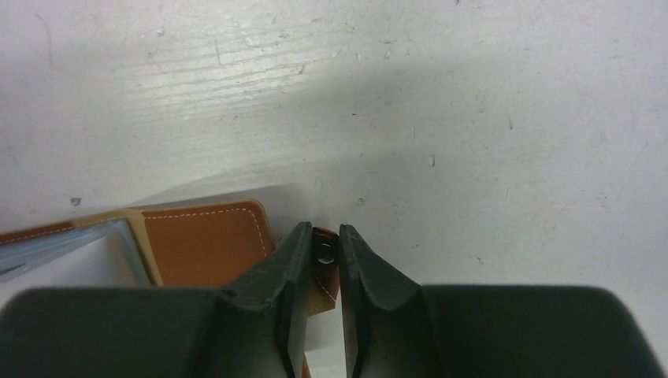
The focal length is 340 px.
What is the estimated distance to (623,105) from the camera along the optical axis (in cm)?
15.5

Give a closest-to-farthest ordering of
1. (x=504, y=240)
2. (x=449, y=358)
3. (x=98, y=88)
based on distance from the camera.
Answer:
(x=449, y=358) → (x=98, y=88) → (x=504, y=240)

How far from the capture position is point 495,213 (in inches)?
6.56

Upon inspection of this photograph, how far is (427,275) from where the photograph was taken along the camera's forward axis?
0.571 ft

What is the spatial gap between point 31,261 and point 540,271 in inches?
9.46

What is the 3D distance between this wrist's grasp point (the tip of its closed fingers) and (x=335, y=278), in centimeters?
2.3

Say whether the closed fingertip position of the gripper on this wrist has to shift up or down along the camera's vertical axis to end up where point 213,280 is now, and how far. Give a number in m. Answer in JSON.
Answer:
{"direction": "down", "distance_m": 0.025}

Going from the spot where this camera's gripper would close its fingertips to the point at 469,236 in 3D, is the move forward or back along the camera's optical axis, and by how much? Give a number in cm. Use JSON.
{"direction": "forward", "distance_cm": 2.0}

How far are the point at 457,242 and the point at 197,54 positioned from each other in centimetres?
14.8

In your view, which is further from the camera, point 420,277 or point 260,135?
point 420,277

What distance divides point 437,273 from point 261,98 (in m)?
0.121

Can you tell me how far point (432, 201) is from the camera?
0.537ft

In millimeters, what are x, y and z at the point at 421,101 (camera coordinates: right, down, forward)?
(40, -38, 151)

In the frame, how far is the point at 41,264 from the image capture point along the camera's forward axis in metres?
0.145

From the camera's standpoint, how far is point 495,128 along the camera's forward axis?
0.510ft

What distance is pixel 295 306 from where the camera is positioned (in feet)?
0.295

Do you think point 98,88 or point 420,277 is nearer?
point 98,88

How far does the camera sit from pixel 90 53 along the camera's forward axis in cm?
14.0

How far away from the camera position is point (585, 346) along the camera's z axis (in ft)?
0.100

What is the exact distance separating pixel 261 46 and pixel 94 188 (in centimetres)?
10.0

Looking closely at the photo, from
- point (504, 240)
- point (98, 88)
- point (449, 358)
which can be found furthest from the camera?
point (504, 240)

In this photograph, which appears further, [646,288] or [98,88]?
[646,288]

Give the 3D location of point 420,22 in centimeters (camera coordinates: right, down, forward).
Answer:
(3.7, -7.0, 14.2)

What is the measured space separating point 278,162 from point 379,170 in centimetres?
4.6

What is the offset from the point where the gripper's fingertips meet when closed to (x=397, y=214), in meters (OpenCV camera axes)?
(0.035, -0.006, 0.015)

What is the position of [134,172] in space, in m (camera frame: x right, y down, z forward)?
(-0.089, -0.007, 0.154)

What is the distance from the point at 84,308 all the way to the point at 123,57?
142 mm
